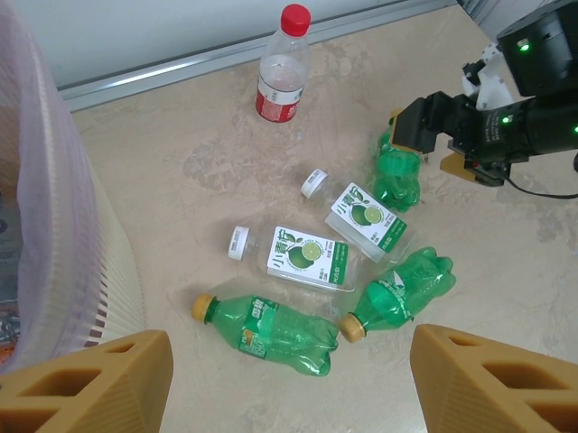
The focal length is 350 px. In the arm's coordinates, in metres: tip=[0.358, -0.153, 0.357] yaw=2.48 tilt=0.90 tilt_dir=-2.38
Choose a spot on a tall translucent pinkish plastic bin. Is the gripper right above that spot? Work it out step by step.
Tall translucent pinkish plastic bin: at (79, 286)
Where the gripper would land: (233, 366)
Offset right in the image ~ -0.080 m
Offset up in the image ~ 0.025 m
Image right, in the arm's axes = (cos(yaw), sin(yaw)) = (cos(2.48), sin(2.48)) = (-0.789, 0.614)
Image up, in the arm's axes = (-sin(yaw), cos(yaw)) = (-0.614, -0.789)
Move = offset right * image right + offset up * image up = -0.080 * (-0.789, 0.614) + 0.025 * (-0.614, -0.789) = (0.048, -0.069) m
New position = tip + move = (0.358, -0.153) + (0.048, -0.069) = (0.406, -0.222) m
Distance to move = sqrt(0.048**2 + (-0.069)**2) = 0.084 m
Lined up (within 0.02 m)? 0.084 >= 0.02, so no
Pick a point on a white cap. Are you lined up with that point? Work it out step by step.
White cap: at (316, 178)
Where the gripper would land: (233, 366)
Offset right in the image ~ 0.090 m
Offset up in the image ~ 0.227 m
Image right, in the arm's axes = (cos(yaw), sin(yaw)) = (cos(2.48), sin(2.48)) = (-0.789, 0.614)
Image up, in the arm's axes = (-sin(yaw), cos(yaw)) = (-0.614, -0.789)
Move = offset right * image right + offset up * image up = 0.090 * (-0.789, 0.614) + 0.227 * (-0.614, -0.789) = (-0.210, -0.124) m
New position = tip + move = (0.358, -0.153) + (-0.210, -0.124) = (0.148, -0.277) m
Distance to move = sqrt((-0.210)**2 + (-0.124)**2) = 0.244 m
Lined up (within 0.02 m)? 0.244 >= 0.02, so no
